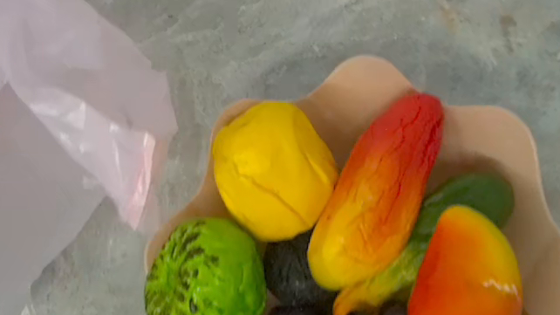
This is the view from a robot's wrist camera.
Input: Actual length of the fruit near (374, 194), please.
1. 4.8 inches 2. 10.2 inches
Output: 1.
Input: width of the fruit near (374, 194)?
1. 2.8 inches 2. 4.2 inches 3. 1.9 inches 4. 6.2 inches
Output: 3.
